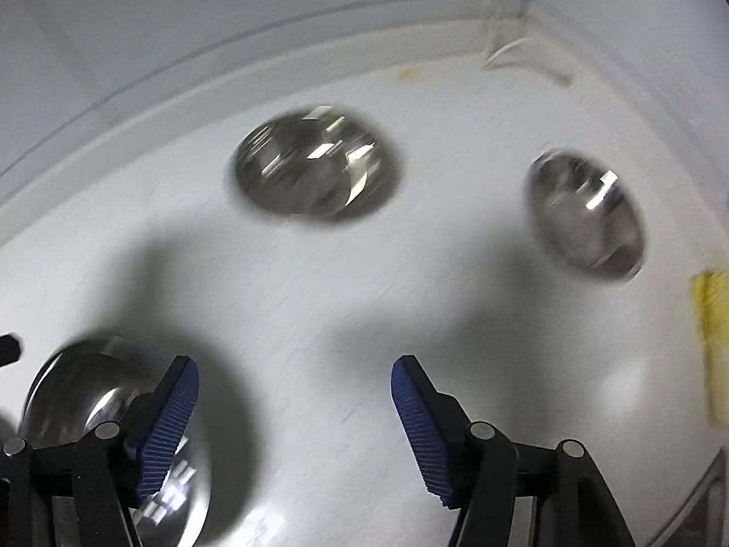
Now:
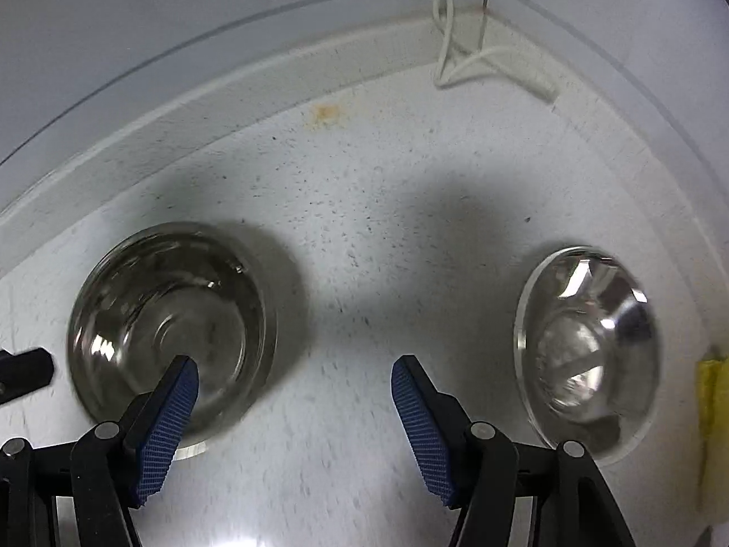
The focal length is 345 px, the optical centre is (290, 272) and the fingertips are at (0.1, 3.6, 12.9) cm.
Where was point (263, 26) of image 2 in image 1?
[369, 9]
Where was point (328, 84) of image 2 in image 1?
[410, 55]
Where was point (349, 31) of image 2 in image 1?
[425, 22]
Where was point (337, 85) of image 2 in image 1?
[416, 56]
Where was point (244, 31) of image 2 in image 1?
[357, 11]
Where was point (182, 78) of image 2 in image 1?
[315, 34]
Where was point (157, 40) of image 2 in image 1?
[303, 6]
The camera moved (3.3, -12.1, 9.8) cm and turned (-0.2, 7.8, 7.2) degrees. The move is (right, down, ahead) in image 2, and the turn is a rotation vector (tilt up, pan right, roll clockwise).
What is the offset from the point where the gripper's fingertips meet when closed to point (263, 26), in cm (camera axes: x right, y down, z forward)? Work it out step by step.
Same point in image 1: (369, 9)
Lens distortion: too large to triangulate
Depth ~ 20.2 cm
Right of the camera ~ -1.9 cm
Down from the camera ~ -17.8 cm
From the fingertips = (right, down, depth) - fingertips = (-1.9, -17.8, 20.2) - (0.1, 3.6, 12.9) = (-2.0, -21.4, 7.3) cm
Between the fingers? no
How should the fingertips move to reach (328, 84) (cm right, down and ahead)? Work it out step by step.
Same point in image 1: (410, 55)
Lens distortion: too large to triangulate
Depth ~ 26.2 cm
Right of the camera ~ 3.2 cm
Down from the camera ~ -16.1 cm
From the fingertips = (right, down, depth) - fingertips = (3.2, -16.1, 26.2) - (0.1, 3.6, 12.9) = (3.1, -19.7, 13.3) cm
Between the fingers? no
